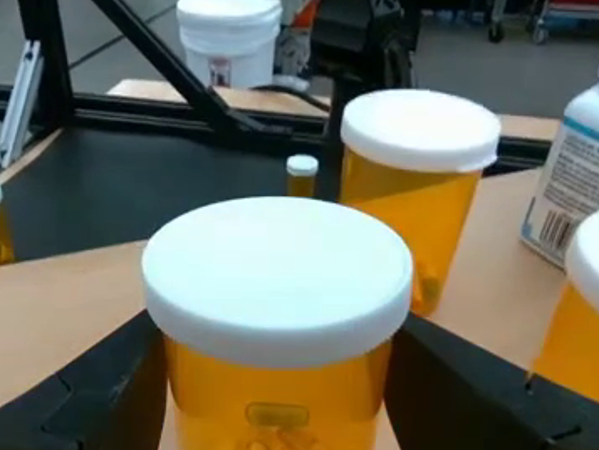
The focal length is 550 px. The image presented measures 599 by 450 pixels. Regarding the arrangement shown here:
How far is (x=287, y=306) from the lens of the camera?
0.082 m

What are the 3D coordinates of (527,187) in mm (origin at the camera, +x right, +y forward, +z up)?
(108, 280, 18)

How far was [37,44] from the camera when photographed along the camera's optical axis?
58.8 cm

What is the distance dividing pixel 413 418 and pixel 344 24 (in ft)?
1.588

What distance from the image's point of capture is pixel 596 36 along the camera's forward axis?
3.831 m

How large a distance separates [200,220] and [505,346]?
12.8 centimetres

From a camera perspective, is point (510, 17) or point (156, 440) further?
point (510, 17)

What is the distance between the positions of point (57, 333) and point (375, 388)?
12.6 cm

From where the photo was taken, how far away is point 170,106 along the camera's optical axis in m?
0.663

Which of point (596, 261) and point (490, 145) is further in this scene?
point (490, 145)

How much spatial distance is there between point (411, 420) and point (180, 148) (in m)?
0.557

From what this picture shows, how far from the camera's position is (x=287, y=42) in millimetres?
2633

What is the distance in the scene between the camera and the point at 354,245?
97 millimetres

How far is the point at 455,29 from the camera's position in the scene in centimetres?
397.8

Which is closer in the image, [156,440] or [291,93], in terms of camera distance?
[156,440]

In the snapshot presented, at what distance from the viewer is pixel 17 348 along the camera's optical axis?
6.57 inches

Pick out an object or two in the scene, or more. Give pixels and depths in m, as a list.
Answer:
- orange bottle [277, 366]: 0.079 m

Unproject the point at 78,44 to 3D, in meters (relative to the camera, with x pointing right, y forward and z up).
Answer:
(-1.494, 3.504, 1.222)
